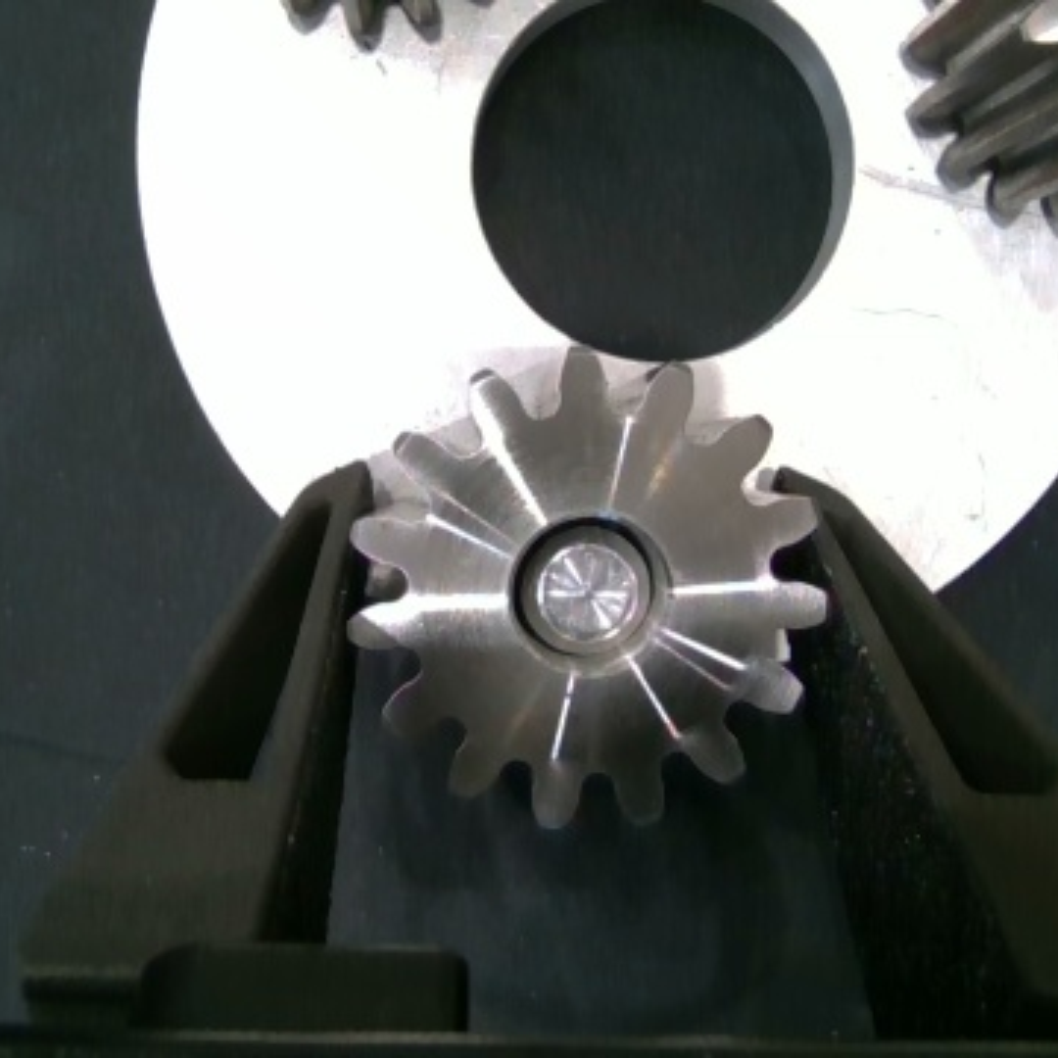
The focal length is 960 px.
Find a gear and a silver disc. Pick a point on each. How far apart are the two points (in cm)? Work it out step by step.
Gear: at (589, 615), depth ≈ 10.1 cm
Silver disc: at (930, 377), depth ≈ 12.8 cm
Gap across the image ≈ 5.7 cm
Depth gap = 12.8 − 10.1 = 2.7 cm
Straight-line distance = √(gap across the image² + depth gap²) = √(5.7² + 2.7²) = 6.3 cm
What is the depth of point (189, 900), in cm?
6.7
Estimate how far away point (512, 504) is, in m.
0.100
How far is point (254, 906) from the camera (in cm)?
6.7
